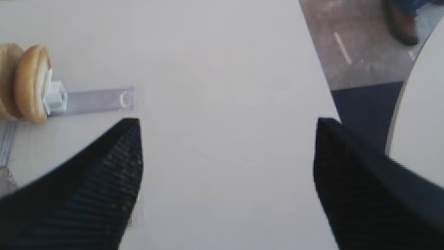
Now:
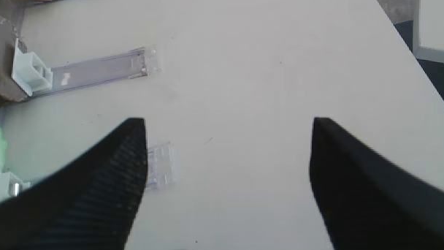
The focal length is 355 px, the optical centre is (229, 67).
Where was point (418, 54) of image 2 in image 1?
hidden
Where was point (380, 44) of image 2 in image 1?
hidden
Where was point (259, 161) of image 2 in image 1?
out of view
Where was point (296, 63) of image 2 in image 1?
[273, 226]
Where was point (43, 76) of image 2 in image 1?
hidden
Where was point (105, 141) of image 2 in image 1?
on the gripper
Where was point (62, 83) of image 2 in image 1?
hidden
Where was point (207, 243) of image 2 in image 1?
out of view
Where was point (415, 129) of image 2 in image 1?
out of view
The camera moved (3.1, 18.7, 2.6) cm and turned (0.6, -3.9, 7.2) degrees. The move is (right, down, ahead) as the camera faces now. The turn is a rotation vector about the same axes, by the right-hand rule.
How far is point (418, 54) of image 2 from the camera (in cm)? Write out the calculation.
Match in image 1: hidden, so can't triangulate
Depth: about 49.4 cm
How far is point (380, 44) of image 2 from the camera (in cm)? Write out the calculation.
Match in image 1: hidden, so can't triangulate
Depth: about 40.6 cm
